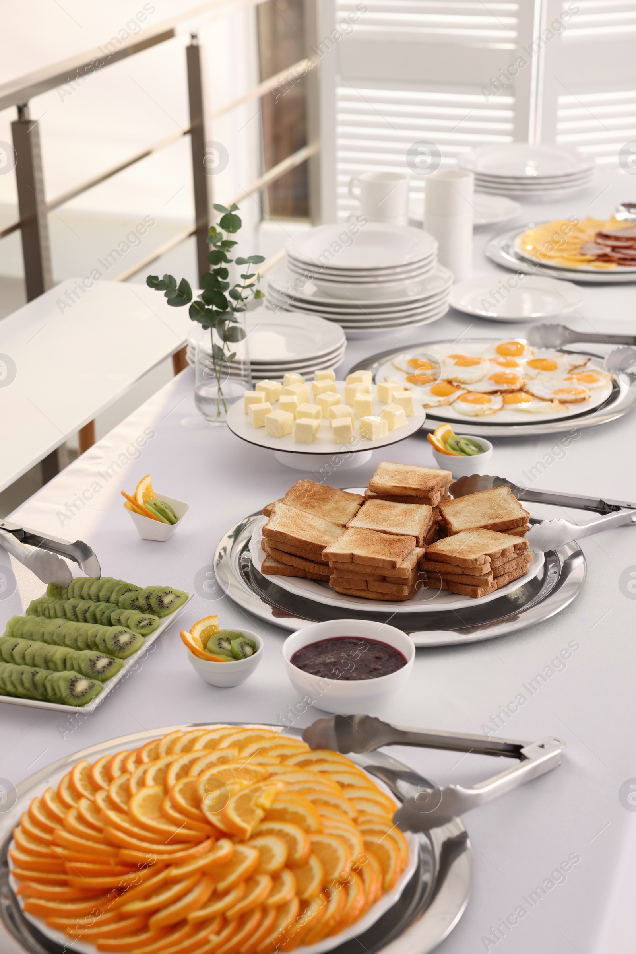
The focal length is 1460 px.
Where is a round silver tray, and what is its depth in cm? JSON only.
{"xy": [414, 624], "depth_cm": 142.9}
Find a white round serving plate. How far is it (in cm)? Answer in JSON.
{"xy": [373, 605], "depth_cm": 144.7}
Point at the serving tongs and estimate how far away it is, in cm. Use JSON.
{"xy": [419, 788], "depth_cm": 122.9}
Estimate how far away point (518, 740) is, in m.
1.29
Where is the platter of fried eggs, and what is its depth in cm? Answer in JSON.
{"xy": [498, 381], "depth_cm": 193.3}
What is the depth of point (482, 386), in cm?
193.5
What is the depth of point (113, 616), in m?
1.42
